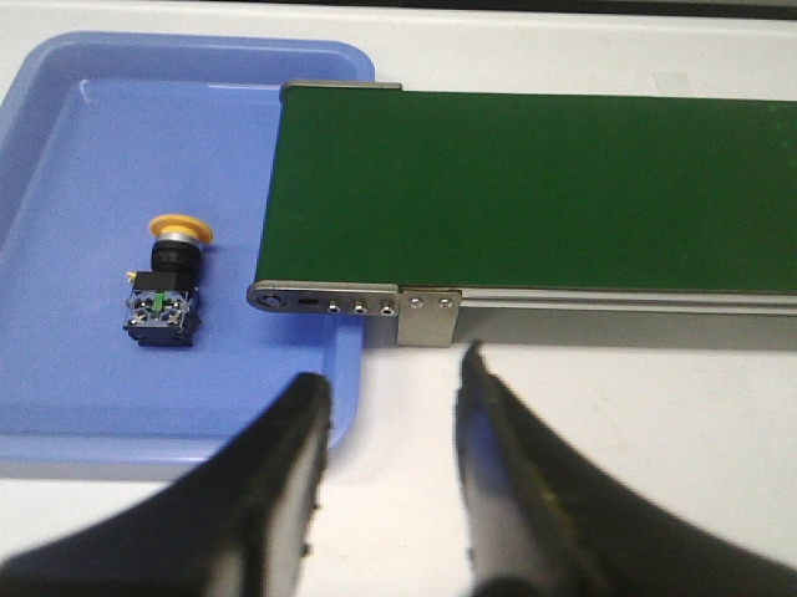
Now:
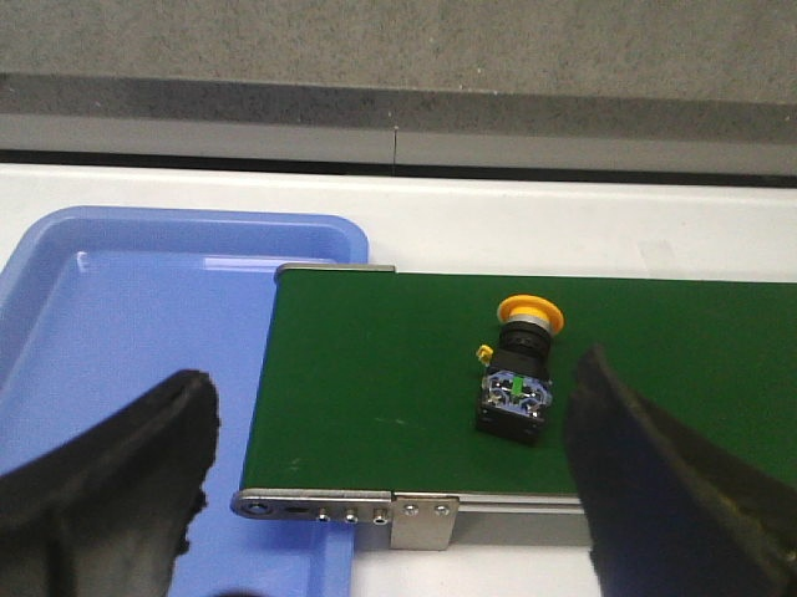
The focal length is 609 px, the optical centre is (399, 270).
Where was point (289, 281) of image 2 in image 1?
[294, 97]
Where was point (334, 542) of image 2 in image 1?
[344, 337]
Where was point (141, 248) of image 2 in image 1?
[144, 75]
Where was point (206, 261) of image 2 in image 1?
[210, 88]
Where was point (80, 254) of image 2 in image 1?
[83, 82]
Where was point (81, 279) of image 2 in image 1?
[86, 106]
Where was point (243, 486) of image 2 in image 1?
[257, 279]
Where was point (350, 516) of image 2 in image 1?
[359, 307]
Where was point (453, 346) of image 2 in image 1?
[460, 158]
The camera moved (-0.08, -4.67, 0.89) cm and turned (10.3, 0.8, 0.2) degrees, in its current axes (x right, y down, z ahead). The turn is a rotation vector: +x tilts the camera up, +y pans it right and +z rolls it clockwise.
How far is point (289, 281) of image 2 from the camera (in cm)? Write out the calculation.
Same point in image 1: (294, 97)
Lens distortion: small
Corrected for the turn = (294, 97) rotated by (-10.3, -0.8, -0.2) degrees = (288, 211)
Parallax in y = 211 - 281 = -70 px
Pixels from centre = 211 - 270 = -59 px
Depth = (focal length × move down - pixels from centre × move ahead) / parallax = (609 × (-4.67) - (-59) × 0.89) / (-70) = (-2844.03 - (-52.51)) / (-70) = -2791.52 / (-70) = 39.9 cm
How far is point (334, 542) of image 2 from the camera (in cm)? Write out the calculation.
Same point in image 1: (344, 337)
Lens distortion: small
Corrected for the turn = (344, 337) rotated by (-10.3, -0.8, -0.2) degrees = (334, 452)
Parallax in y = 452 - 542 = -90 px
Pixels from centre = 452 - 270 = 182 px
Depth = (focal length × move down - pixels from centre × move ahead) / parallax = (609 × (-4.67) - 182 × 0.89) / (-90) = (-2844.03 - 161.98) / (-90) = -3006.01 / (-90) = 33.4 cm
